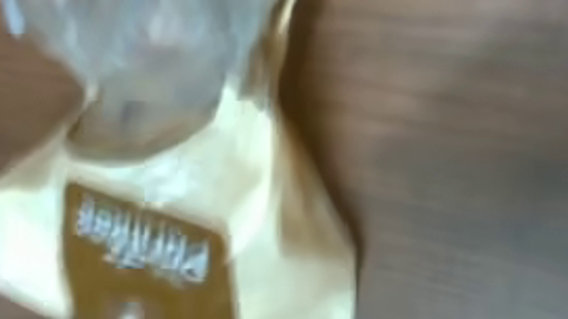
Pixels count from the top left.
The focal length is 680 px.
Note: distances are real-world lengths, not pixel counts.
A straight line from the spot at pixel x=141, y=9 to the spot at pixel x=193, y=208 would be 2.6 inches long.
The estimated depth of the spot at pixel x=15, y=64 from the camera is 11.7 inches.
The depth at the spot at pixel x=164, y=9 is 8.5 inches.
